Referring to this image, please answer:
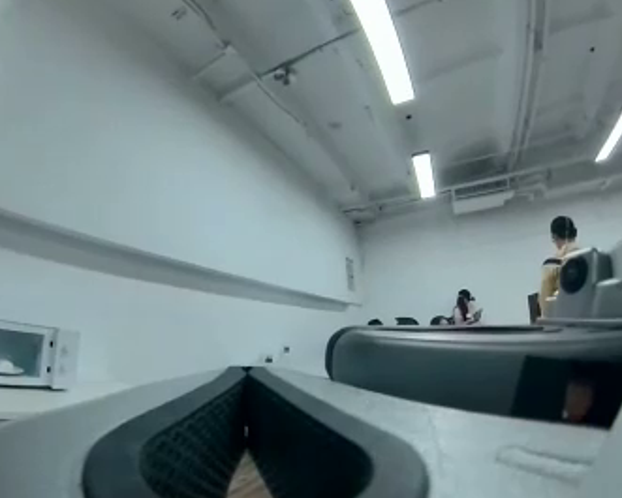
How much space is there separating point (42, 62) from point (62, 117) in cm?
35.2

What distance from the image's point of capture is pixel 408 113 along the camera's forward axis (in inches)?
126.95

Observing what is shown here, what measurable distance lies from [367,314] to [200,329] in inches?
152.19

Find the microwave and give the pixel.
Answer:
(6, 354)

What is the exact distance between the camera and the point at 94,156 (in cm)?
119.8

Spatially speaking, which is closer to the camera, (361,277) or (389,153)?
(389,153)

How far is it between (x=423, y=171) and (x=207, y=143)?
264.6cm

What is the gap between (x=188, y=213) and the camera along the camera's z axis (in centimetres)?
181.9

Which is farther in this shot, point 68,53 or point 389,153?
point 389,153

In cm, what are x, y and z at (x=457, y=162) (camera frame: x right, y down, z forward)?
(233.1, -130.9, 424.3)

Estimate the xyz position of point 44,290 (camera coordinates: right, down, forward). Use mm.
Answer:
(-1289, 231, 1009)

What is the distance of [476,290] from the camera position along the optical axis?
183.85 inches

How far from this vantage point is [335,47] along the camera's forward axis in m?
2.233

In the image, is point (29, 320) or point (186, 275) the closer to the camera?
point (29, 320)

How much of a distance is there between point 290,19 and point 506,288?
495.3 centimetres

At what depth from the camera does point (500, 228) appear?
469.7 cm

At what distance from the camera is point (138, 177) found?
57.39 inches

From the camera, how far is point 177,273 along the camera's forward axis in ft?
6.048
